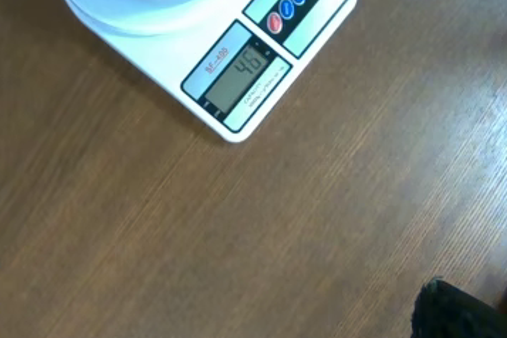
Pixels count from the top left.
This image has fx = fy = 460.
Right or left: which way to slide the gripper toward the scale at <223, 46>? Return JSON. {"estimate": "right"}
Could you estimate how far the display at <249, 66> is from the camera in inches? Roughly is fine. Return JSON. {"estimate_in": 13}
left or right of the gripper, the display at <249, 66>? Return JSON. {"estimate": "right"}
How far should I advance the hand so its fingertips are level with the scale in inches? Roughly is fine. Return JSON. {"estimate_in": 11}
